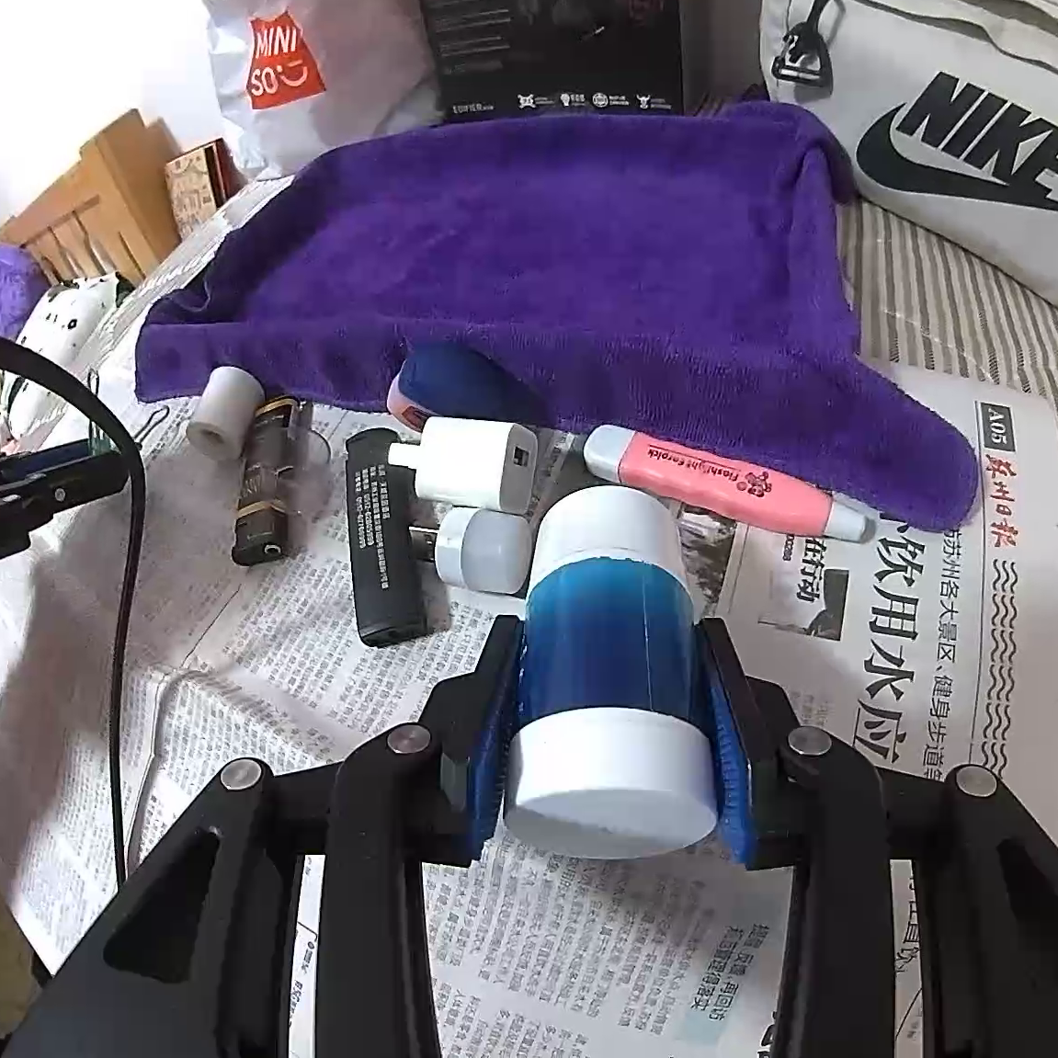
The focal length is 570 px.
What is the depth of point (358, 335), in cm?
18.1
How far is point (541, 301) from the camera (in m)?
0.229
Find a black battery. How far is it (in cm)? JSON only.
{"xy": [381, 539], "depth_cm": 16.3}
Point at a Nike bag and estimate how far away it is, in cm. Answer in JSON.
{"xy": [1031, 138], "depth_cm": 16.5}
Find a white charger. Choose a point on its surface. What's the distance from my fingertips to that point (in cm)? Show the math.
Where the fingertips would meet: pixel (615, 643), depth ≈ 12.9 cm
White charger: pixel (473, 461), depth ≈ 15.6 cm
Ahead = object depth − fingertip depth = 15.6 − 12.9 = 2.7 cm
Right of the fingertips ≈ -4.0 cm
Down from the fingertips ≈ -4.4 cm
Straight-line distance = √(ahead² + right² + down²) = √(2.7² + (-4.0)² + (-4.4)²) = 6.5 cm
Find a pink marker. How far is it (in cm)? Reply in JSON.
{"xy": [710, 483], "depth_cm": 16.4}
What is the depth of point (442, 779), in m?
0.070
